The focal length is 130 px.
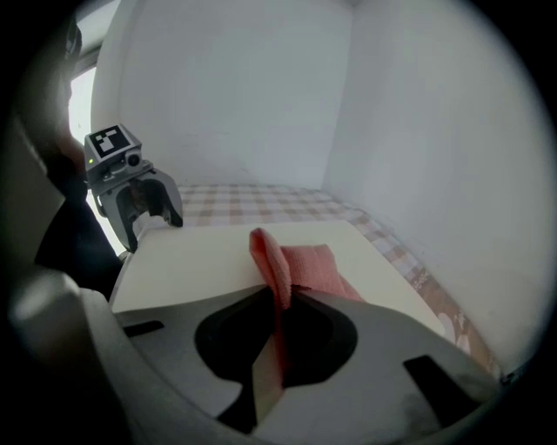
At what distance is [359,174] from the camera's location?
47.1 cm

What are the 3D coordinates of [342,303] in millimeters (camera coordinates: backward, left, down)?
(-67, -38, 52)

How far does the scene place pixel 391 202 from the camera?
1.189 feet

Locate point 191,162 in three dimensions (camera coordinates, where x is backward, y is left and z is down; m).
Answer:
(-0.451, 0.358, -0.227)

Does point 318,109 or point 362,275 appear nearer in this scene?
point 362,275

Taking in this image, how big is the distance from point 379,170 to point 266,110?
48.9 cm

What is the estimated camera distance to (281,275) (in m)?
0.094

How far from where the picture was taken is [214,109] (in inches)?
14.86

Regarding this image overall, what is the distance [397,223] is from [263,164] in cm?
56.2

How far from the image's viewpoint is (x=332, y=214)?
16.16 inches

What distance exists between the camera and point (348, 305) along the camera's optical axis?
6.5cm

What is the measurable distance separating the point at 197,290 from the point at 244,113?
1.892 ft

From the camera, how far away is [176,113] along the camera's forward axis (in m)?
0.333

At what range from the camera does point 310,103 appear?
1.510 ft

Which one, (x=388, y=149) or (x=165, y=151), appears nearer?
(x=388, y=149)

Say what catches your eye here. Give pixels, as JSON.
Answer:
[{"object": "pink cloth", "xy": [305, 265]}]

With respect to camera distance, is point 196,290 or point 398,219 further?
point 398,219

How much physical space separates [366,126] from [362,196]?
28.6 centimetres
